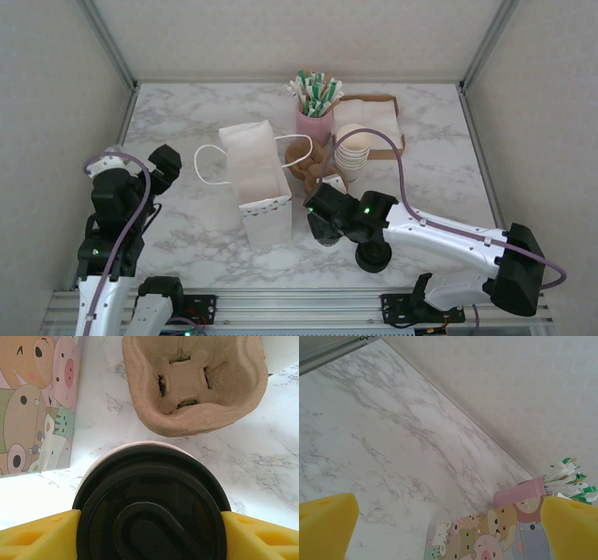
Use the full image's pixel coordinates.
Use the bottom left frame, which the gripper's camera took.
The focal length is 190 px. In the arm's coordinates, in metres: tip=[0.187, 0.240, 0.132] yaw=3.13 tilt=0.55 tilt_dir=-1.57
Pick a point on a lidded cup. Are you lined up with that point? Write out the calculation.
Lidded cup: at (152, 508)
Where the gripper would land: (150, 519)
Offset right in the picture: about 0.001 m
Offset up in the picture: about 0.009 m
Picture right, in the arm's axes = (cos(yaw), sin(yaw)) = (cos(3.13), sin(3.13)) = (-1.000, 0.012)
Picture up, in the arm's axes = (-sin(yaw), cos(yaw)) = (-0.012, -1.000)
Move = offset right * picture right + offset up * picture up = 0.001 * (-1.000, 0.012) + 0.009 * (-0.012, -1.000) = (-0.001, -0.009) m
Goal = tip + move = (0.187, 0.240) + (-0.001, -0.009) = (0.186, 0.231) m
Length of the move = sqrt((-0.001)^2 + (-0.009)^2) = 0.009 m
Lined up (within 0.02 m)? 0.009 < 0.02, so yes
